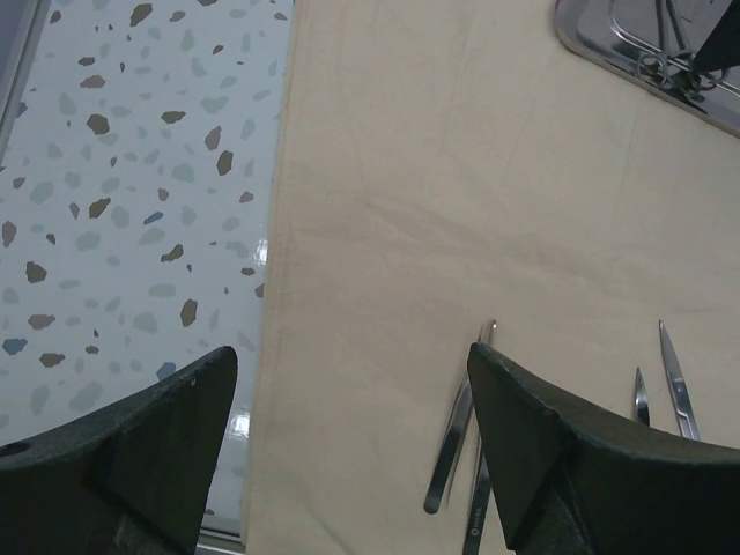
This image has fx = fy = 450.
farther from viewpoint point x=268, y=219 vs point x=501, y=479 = point x=268, y=219
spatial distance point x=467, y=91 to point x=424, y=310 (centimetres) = 17.2
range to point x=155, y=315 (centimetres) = 33.5
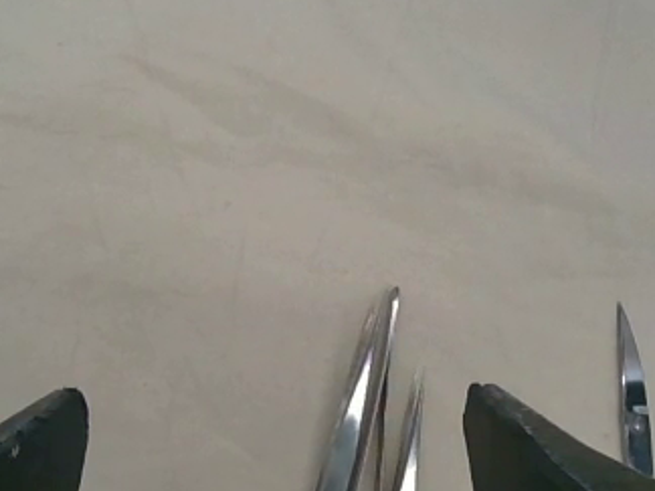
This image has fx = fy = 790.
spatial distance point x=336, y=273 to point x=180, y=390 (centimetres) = 7.0
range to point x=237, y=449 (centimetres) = 27.1
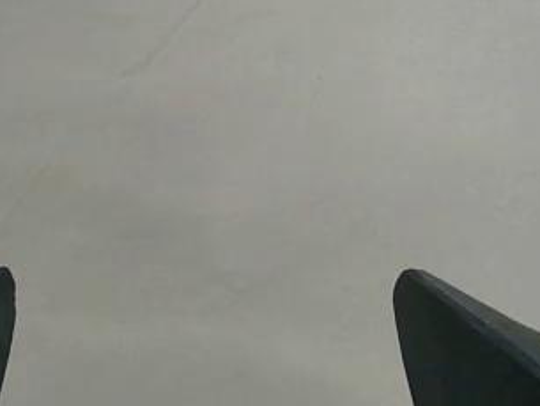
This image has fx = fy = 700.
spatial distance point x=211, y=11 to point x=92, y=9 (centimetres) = 5.4
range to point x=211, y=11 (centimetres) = 31.1
